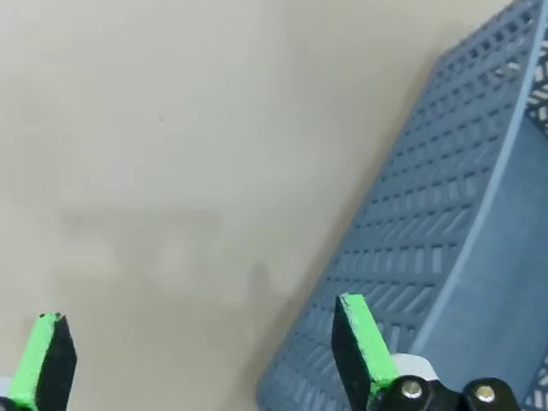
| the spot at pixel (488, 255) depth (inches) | 12.0 |
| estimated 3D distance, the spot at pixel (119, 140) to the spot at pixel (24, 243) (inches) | 3.0 |
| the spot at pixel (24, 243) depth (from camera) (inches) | 8.8 |
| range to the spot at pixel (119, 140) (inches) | 9.6 |
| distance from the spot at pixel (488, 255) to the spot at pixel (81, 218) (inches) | 10.4 |
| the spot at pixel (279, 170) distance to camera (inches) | 10.6 |
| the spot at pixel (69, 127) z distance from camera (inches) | 9.3 |
